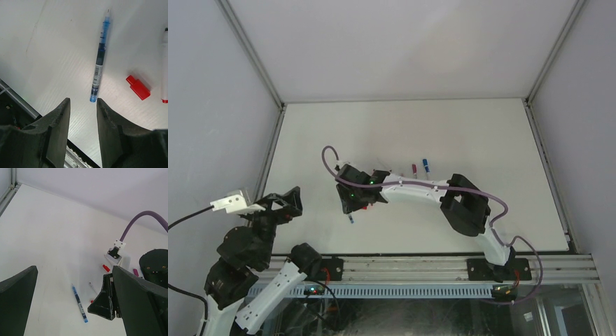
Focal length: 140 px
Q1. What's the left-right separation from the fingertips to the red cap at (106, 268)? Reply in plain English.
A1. The arm's lateral step to align the jaws with the red cap at (106, 268) is 12.3 cm right.

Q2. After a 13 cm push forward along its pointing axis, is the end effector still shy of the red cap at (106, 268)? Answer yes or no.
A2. Yes.

